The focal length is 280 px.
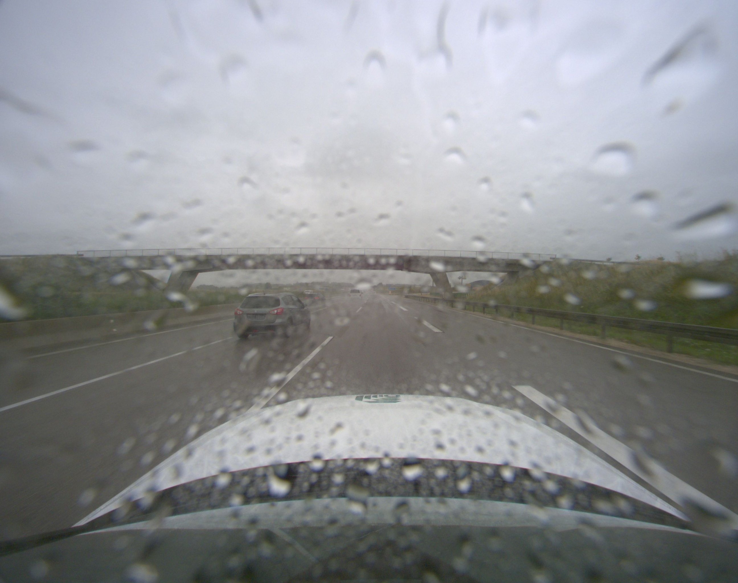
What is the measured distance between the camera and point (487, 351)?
682 cm

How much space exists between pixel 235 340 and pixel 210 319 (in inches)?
31.6

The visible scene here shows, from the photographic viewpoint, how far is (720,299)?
31.2 feet

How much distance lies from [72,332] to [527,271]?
48.9 m

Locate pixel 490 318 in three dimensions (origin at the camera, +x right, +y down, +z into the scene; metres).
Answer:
(6.23, 1.54, 14.80)

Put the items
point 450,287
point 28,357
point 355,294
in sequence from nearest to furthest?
point 28,357
point 355,294
point 450,287

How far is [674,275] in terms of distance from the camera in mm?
12109

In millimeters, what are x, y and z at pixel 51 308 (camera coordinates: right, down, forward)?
(-10511, 607, 9006)

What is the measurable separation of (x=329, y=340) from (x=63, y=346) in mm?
8275

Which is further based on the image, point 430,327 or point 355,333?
point 430,327

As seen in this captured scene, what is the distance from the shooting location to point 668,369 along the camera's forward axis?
5.17 m

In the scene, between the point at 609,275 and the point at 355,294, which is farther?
the point at 355,294

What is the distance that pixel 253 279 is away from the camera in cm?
716

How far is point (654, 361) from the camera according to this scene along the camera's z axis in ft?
18.8

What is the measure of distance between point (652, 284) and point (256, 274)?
54.3 ft

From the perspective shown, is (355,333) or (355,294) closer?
(355,333)

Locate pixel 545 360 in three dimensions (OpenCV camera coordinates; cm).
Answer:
(366, 149, 589)

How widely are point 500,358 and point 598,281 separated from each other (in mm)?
14886

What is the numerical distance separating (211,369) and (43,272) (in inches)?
1990

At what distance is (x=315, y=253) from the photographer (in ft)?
140

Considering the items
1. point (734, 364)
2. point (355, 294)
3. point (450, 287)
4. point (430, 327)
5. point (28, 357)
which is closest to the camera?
point (734, 364)

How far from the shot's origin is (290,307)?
9577 mm

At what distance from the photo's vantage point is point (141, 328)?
450 inches
